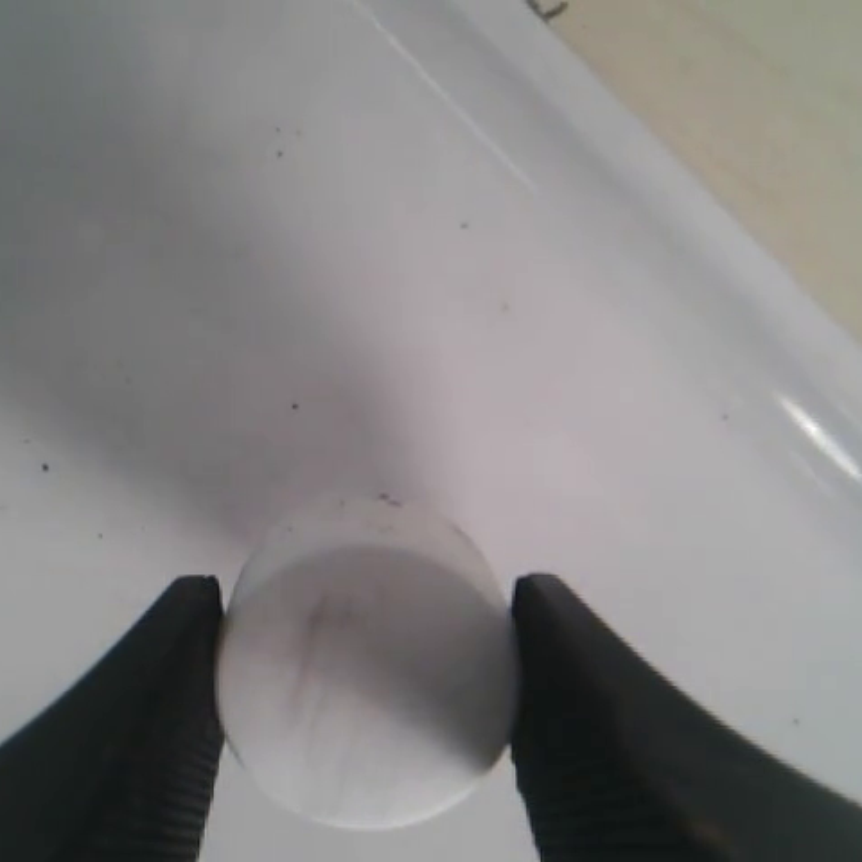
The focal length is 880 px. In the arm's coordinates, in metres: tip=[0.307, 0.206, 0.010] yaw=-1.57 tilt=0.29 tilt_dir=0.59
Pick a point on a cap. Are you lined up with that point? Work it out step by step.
Cap: pixel (365, 690)
Spot straight below the gripper: (370, 645)
Gap right in the picture ≈ 0.003 m
Gap up in the picture ≈ 0.005 m, after correcting for the viewing angle (in raw pixels, the point is below the landing spot)
Picture right, in the arm's axes = (cos(yaw), sin(yaw)) = (cos(-1.57), sin(-1.57)) = (0.001, -1.000)
Picture up, in the arm's axes = (-sin(yaw), cos(yaw)) = (1.000, 0.001)
Move = gap right × picture right + gap up × picture up = 0.003 × (0.001, -1.000) + 0.005 × (1.000, 0.001) = (0.005, -0.003) m
Target = tip + move = (0.307, 0.206) + (0.005, -0.003) = (0.312, 0.203) m
Length of the move = √(0.005² + (-0.003)²) = 0.006 m
Lined up (within 0.02 m)? 0.006 < 0.02, so yes
